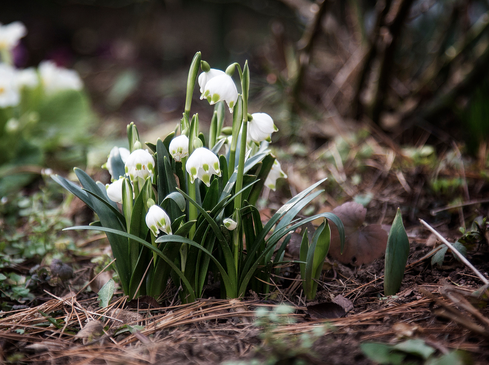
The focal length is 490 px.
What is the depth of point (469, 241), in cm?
35.0
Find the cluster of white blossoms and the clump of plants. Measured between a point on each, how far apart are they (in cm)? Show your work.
Cluster of white blossoms: at (198, 157), depth ≈ 29.2 cm
Clump of plants: at (198, 199), depth ≈ 32.7 cm
Offset across the image ≈ 2.6 cm
Depth offset = 32.7 − 29.2 = 3.5 cm
Distance = √(offset across the image² + depth offset²) = √(2.6² + 3.5²) = 4.4 cm
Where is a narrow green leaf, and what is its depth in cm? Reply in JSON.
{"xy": [151, 247], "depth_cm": 30.4}
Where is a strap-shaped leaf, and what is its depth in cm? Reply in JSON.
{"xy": [281, 234], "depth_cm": 32.1}
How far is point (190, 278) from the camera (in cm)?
33.7
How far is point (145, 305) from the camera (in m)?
0.337
